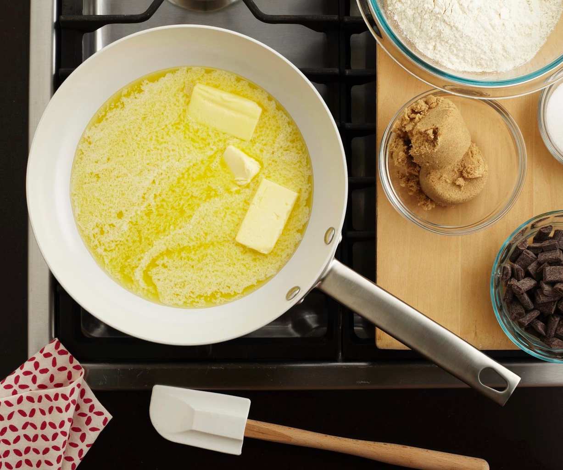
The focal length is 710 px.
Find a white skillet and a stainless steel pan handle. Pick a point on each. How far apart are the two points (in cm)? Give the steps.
White skillet: pixel (297, 268), depth: about 58.2 cm
Stainless steel pan handle: pixel (415, 330), depth: about 53.0 cm
Difference in the image plane: about 9.8 cm
Depth difference = 58.2 - 53.0 = 5.2 cm
Straight-line distance = sqrt(difference in the image plane^2 + depth difference^2) = sqrt(9.8^2 + 5.2^2) = 11.1 cm
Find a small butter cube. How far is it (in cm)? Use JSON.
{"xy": [266, 216], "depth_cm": 57.9}
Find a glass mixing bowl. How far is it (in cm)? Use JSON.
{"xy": [496, 156], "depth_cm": 60.1}
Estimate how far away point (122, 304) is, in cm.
58.9
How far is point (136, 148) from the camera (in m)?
0.589
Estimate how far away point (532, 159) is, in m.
0.597
